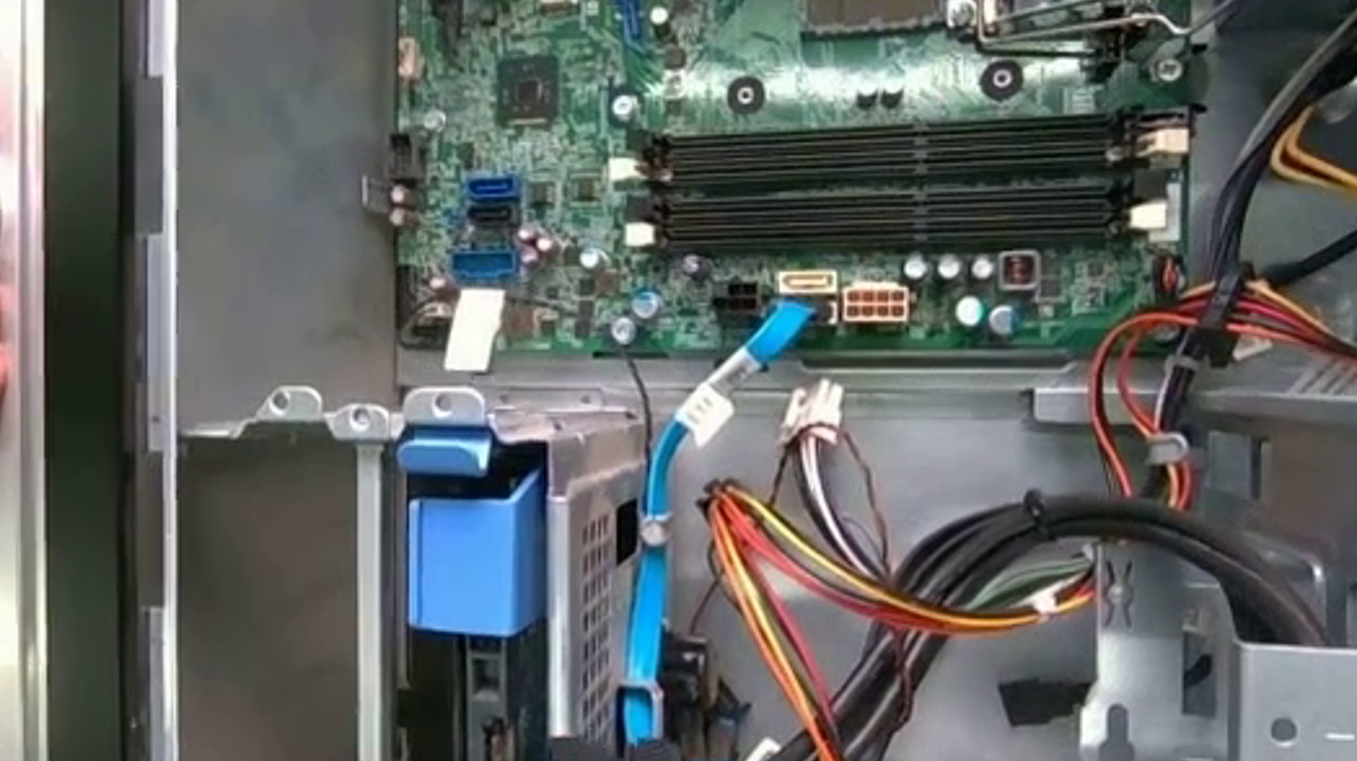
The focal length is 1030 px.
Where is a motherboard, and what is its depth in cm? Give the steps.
Location: (819, 27)
Edges: (400, 54), (1197, 54)
Span in the image = 1197 - 400 = 797 px
Actual span ~ 24.3 cm
Distance = focal length * actual span / span in the image = 1030 * 24.3 / 797 = 31.4 cm
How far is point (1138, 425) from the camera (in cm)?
27.9
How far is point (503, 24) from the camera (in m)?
0.344
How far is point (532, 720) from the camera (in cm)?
20.7
